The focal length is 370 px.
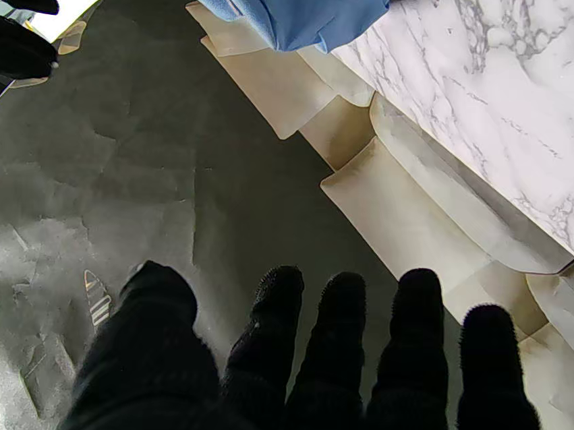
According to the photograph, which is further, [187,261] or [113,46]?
[113,46]

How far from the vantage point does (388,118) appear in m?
0.70

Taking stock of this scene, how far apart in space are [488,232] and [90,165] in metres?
0.83

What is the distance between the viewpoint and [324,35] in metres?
0.26

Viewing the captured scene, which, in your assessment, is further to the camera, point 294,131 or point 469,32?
point 294,131

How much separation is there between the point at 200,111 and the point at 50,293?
0.52 m

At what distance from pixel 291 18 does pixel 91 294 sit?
751mm

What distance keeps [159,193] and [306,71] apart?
403 millimetres

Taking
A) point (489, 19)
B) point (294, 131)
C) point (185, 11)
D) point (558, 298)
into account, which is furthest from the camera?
point (185, 11)

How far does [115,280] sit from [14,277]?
0.949 ft

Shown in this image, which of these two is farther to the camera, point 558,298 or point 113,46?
point 113,46

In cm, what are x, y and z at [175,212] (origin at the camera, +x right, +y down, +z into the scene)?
(-22.3, -0.3, 76.0)

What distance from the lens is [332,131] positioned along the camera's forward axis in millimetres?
751

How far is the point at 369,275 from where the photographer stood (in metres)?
0.65

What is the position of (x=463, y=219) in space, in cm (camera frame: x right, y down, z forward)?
(30.0, 0.8, 60.9)

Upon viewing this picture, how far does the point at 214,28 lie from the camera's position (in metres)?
0.87

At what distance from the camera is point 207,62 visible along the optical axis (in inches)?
33.41

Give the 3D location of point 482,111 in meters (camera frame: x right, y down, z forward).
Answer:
(0.169, -0.089, 0.315)

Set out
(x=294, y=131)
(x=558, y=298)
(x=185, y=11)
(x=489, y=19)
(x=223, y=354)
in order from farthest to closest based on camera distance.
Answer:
(x=185, y=11) > (x=294, y=131) > (x=223, y=354) > (x=558, y=298) > (x=489, y=19)

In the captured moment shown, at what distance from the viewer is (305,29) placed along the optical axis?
0.802 feet

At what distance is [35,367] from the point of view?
0.79 meters

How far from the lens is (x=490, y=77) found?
0.893 feet

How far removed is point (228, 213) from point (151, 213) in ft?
0.56
